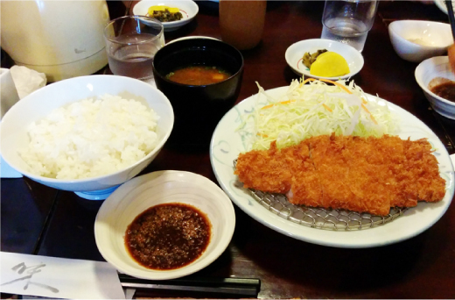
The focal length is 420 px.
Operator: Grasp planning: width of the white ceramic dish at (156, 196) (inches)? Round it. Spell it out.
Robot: Five inches.
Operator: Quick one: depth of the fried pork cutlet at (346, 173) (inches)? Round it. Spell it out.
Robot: Fifteen inches.
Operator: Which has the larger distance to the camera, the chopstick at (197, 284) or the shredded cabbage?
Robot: The shredded cabbage.
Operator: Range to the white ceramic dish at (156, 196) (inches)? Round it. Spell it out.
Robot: Fifteen inches.
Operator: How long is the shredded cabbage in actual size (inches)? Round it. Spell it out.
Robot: Six inches.
